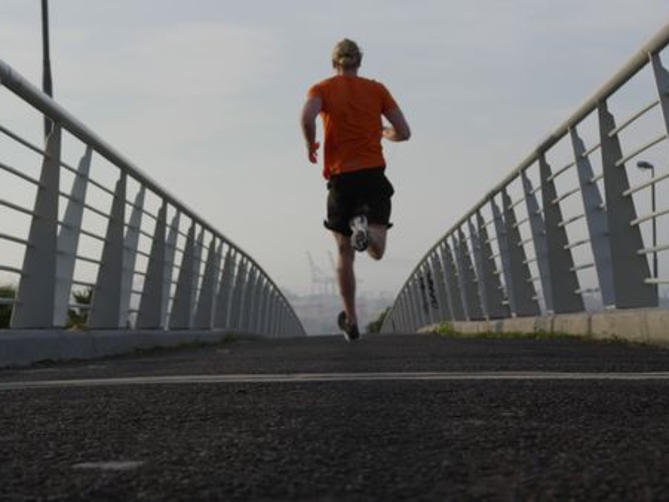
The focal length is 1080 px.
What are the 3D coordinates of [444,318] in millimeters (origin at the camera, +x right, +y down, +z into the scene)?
(1834, 1128, 18016)

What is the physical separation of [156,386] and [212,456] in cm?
178

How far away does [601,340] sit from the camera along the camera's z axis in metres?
7.37

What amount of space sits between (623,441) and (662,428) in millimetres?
259

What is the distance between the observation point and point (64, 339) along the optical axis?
7.43m

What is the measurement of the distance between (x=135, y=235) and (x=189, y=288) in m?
3.40

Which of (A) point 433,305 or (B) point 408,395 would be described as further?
(A) point 433,305

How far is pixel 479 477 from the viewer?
195cm

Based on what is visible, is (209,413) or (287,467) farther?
(209,413)

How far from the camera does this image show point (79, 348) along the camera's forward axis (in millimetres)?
7743

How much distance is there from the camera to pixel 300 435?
8.29ft

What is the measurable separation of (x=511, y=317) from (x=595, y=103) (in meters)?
4.97

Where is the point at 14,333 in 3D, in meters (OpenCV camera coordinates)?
(-1.94, 0.50, 6.56)

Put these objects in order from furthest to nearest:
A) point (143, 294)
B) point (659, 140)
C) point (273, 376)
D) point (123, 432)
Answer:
point (143, 294) → point (659, 140) → point (273, 376) → point (123, 432)

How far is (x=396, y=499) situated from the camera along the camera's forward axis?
69.9 inches

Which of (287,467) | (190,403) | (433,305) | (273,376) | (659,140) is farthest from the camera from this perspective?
(433,305)

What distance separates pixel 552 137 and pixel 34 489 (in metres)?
7.94

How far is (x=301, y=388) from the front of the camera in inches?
146

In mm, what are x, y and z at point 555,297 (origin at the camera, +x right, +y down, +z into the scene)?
(1971, 417, 9608)

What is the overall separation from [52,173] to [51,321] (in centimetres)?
109

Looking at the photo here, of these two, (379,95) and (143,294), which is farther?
(143,294)

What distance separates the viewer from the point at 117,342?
9032 mm

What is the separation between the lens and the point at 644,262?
760 cm
